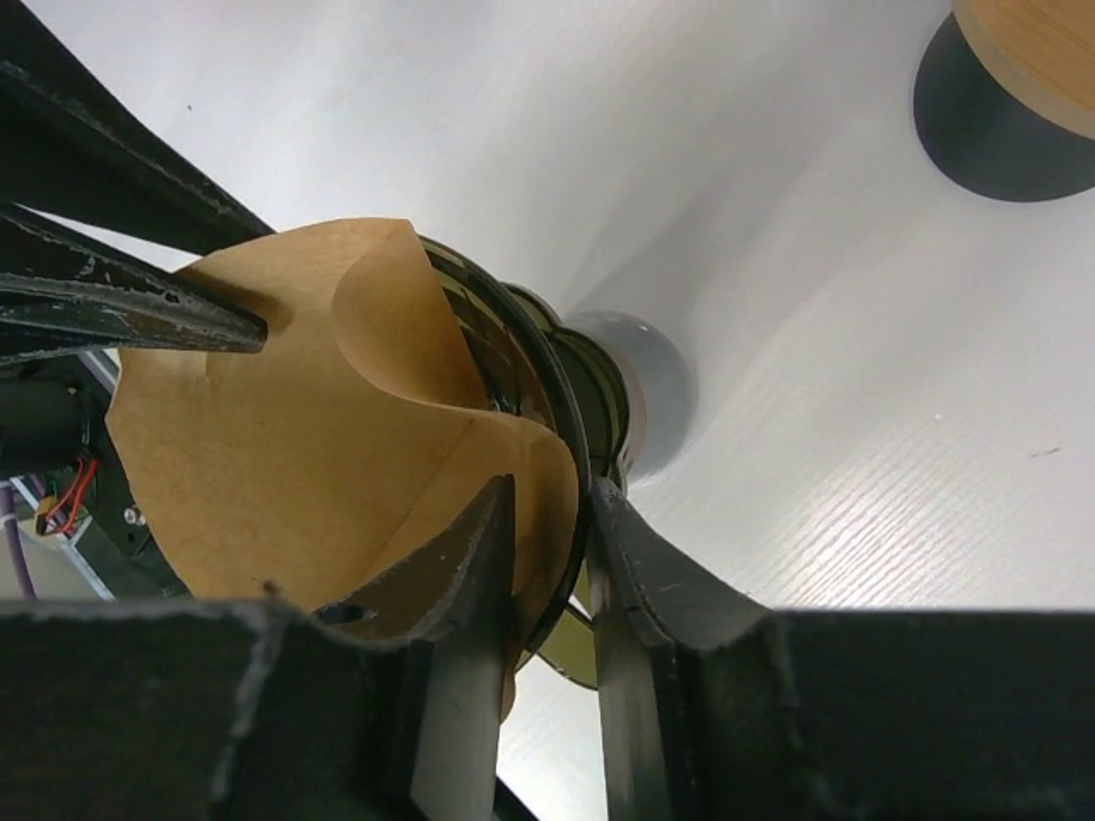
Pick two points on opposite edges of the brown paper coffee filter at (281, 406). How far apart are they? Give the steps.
True size ≈ 10.4 cm
Endpoints: (118, 387), (560, 440)
Size in the image = √((560 - 118)² + (440 - 387)²) = 445 px
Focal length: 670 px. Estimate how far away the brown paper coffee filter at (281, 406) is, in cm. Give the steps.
Depth = focal length · true size / size in the image = 670 · 10.4 / 445 = 15.7 cm
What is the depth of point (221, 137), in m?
0.402
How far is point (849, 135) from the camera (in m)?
0.287
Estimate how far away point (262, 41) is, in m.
0.387
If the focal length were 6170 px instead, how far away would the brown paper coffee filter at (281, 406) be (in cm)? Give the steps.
Depth = focal length · true size / size in the image = 6170 · 10.4 / 445 = 144.2 cm
